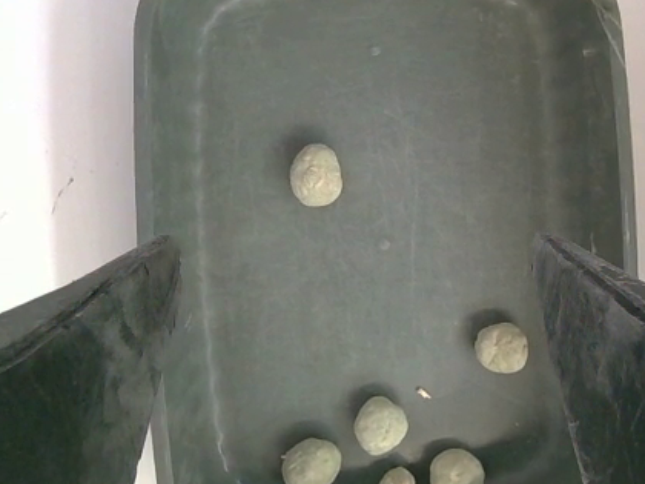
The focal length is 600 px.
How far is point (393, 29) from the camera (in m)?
0.36
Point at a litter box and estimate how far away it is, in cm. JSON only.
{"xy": [443, 45], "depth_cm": 36.9}
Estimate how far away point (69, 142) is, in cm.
34.8
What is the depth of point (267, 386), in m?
0.36
